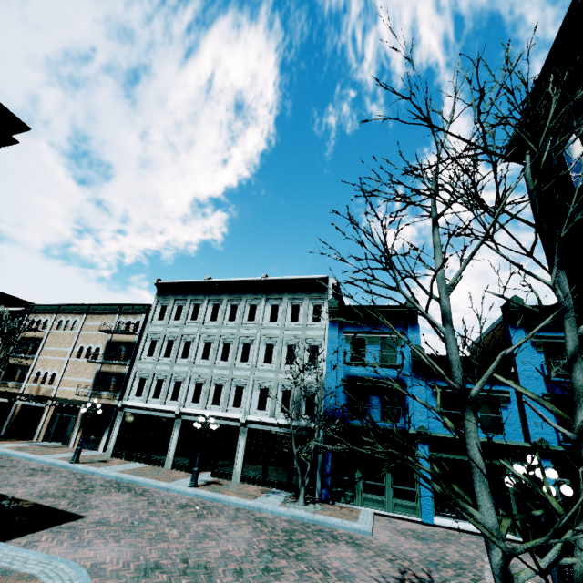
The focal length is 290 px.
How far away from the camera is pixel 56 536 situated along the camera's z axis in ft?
29.4

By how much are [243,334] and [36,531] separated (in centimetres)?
1373

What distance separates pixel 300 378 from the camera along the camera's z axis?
62.2ft

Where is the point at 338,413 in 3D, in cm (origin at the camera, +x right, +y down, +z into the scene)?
(278, 720, 1725)

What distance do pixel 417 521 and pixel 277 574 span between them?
972 centimetres

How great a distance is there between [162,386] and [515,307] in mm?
23520

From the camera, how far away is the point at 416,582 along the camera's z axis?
8664 mm

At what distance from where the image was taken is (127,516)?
11055 millimetres

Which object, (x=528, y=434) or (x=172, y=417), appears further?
(x=172, y=417)

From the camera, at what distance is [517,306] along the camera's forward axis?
16172 mm

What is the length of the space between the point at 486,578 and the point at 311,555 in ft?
18.5

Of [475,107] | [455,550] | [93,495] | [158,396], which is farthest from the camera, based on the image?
[158,396]

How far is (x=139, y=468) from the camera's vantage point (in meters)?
18.4

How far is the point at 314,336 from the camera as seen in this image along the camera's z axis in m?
19.8

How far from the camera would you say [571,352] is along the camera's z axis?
421cm

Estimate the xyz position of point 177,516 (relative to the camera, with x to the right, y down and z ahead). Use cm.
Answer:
(-459, 901, 1170)

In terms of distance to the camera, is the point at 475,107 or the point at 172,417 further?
the point at 172,417

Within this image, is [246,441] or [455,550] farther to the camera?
[246,441]

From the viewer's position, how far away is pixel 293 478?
16.9 m

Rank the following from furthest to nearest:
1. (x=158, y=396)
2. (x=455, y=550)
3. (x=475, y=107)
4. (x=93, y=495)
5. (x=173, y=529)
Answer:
1. (x=158, y=396)
2. (x=93, y=495)
3. (x=455, y=550)
4. (x=173, y=529)
5. (x=475, y=107)

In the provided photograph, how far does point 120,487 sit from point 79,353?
16806mm

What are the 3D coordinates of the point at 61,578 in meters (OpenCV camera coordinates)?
(-5.46, 6.83, 6.93)

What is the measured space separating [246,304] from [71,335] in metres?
18.3
